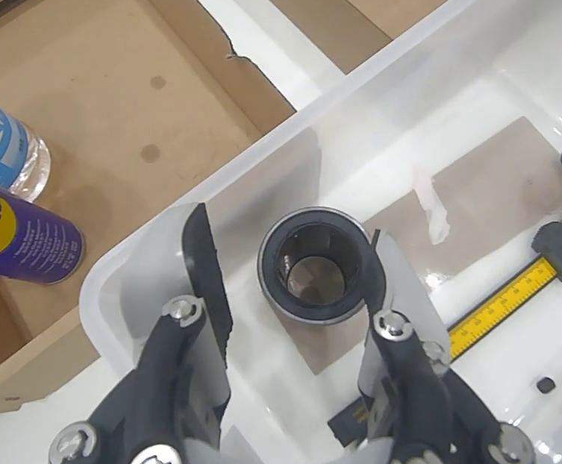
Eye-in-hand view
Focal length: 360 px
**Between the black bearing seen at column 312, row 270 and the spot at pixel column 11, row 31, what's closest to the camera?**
The black bearing seen at column 312, row 270.

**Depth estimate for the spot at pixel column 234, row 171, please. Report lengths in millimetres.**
Estimated at 136 mm.

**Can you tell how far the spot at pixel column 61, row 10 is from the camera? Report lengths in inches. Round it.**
The depth is 11 in.

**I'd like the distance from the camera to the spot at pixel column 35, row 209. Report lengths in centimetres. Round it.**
It's 19 cm away.

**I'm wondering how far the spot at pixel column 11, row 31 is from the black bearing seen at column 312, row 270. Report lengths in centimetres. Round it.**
The distance is about 32 cm.

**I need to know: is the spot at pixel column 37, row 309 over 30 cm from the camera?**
Nope

